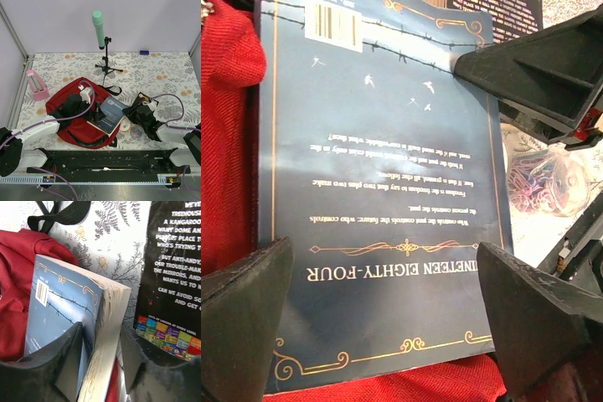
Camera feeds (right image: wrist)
| depth to the blue book at [382, 151] | 0.185 meters |
